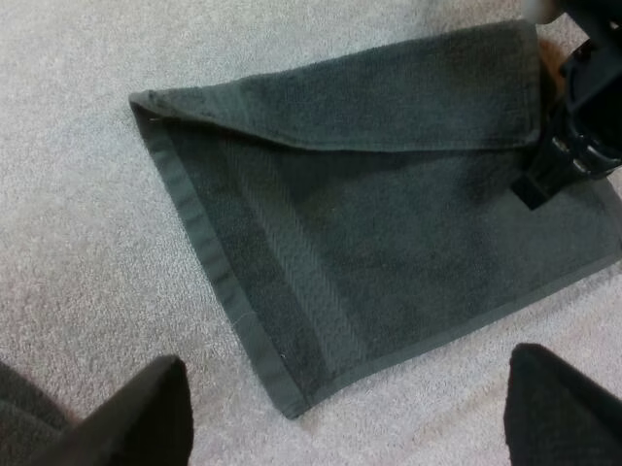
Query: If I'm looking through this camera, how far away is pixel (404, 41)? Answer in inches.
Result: That's 17.2 in.
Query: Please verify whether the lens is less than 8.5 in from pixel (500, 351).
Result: nope
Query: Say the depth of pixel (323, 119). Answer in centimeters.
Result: That's 42.0 cm.
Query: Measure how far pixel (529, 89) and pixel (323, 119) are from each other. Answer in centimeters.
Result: My estimate is 15.3 cm.
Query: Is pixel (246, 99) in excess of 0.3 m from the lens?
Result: yep
